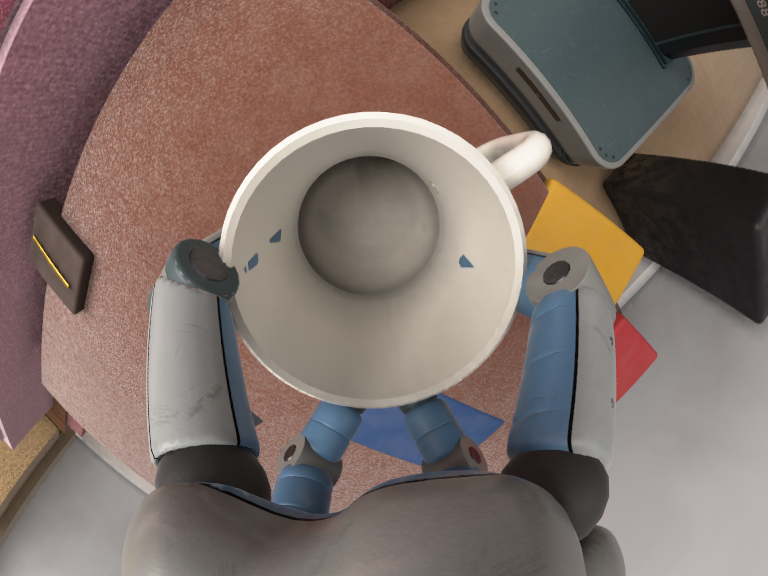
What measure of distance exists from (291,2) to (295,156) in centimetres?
34.6

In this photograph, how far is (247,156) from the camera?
321 mm

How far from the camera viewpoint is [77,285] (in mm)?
355

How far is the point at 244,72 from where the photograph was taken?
0.921ft

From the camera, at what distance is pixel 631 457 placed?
19.45 inches

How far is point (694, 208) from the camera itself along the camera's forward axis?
417 mm

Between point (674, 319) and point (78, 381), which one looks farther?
point (674, 319)

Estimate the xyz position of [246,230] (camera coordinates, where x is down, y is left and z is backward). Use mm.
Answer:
(-17, 41, -87)

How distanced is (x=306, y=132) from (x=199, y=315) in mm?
50

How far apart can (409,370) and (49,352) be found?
2.993ft

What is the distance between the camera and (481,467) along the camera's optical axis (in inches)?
4.44

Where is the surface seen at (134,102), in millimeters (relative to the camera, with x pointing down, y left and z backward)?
(-251, 337, -280)

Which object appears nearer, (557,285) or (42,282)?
(557,285)

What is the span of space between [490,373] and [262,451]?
1.426 feet

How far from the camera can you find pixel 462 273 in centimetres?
13.1

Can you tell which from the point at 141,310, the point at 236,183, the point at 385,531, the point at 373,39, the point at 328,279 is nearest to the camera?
the point at 385,531

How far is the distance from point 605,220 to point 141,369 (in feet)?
2.573

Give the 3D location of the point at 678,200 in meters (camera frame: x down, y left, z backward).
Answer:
(-0.192, -0.648, -0.462)

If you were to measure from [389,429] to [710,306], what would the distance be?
0.886 m

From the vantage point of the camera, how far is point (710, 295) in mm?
537

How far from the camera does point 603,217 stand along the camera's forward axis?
34.3 centimetres

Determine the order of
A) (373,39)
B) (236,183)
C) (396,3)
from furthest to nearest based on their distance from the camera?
(396,3) > (236,183) > (373,39)

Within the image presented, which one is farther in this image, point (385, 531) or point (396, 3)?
point (396, 3)
